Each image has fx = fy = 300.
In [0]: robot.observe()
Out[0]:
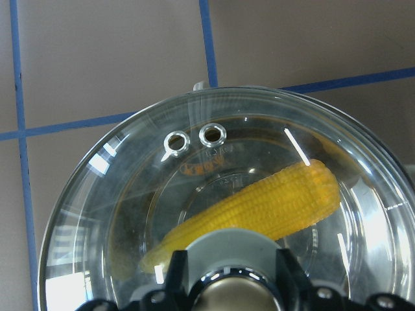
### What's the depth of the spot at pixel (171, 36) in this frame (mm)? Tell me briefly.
About 353 millimetres from the camera.

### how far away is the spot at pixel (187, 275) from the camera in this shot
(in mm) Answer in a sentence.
I'd say 144 millimetres.

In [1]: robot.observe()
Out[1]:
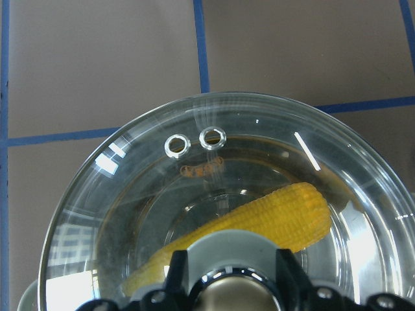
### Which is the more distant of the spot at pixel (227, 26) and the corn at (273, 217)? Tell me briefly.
The spot at pixel (227, 26), by depth.

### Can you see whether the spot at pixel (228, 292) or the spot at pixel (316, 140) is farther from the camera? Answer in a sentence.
It would be the spot at pixel (316, 140).

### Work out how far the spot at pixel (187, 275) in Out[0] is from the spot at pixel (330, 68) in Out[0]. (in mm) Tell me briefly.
Close to 279 millimetres.

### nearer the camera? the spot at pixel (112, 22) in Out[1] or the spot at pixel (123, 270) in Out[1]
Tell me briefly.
The spot at pixel (123, 270) in Out[1], it seems.

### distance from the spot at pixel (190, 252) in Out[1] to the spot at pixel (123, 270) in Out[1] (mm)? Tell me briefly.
Roughly 111 millimetres in a straight line.

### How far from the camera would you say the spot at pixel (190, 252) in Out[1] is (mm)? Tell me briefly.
151 millimetres from the camera.

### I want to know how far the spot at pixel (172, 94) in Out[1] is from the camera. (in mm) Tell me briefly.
Somewhere near 348 millimetres.

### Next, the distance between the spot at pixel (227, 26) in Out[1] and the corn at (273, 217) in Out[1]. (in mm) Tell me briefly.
237 millimetres or so.

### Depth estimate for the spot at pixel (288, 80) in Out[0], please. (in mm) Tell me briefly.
Around 333 millimetres.

